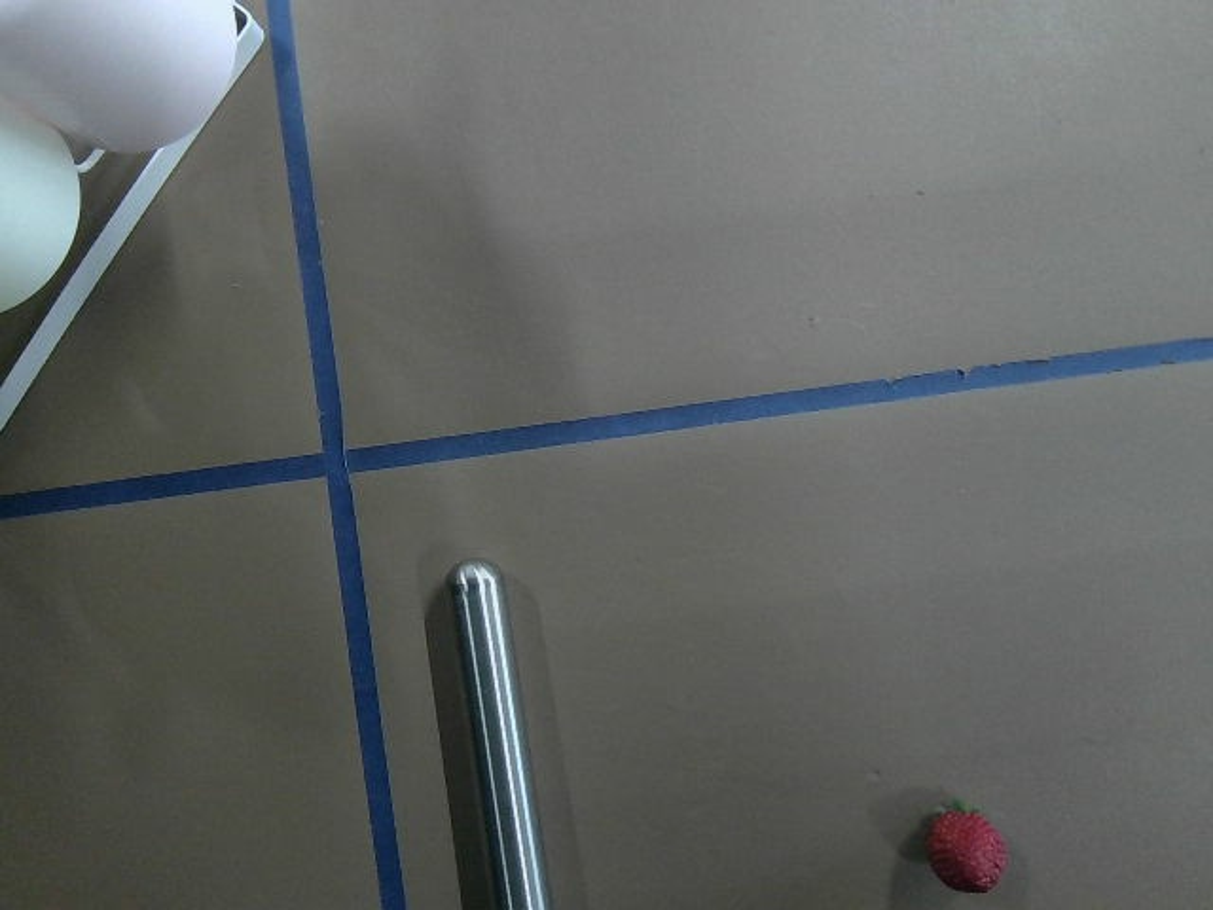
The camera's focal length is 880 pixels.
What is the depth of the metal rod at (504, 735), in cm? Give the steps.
True size ≈ 1.8 cm
Endpoints: (477, 740), (524, 733)
Size in the image = sqrt((524 - 477)^2 + (740 - 733)^2) = 48 px
Depth = focal length * true size / size in the image = 880 * 1.8 / 48 = 33.0 cm
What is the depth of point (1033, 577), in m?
0.370
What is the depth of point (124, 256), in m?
0.365
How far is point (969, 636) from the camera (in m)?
0.369
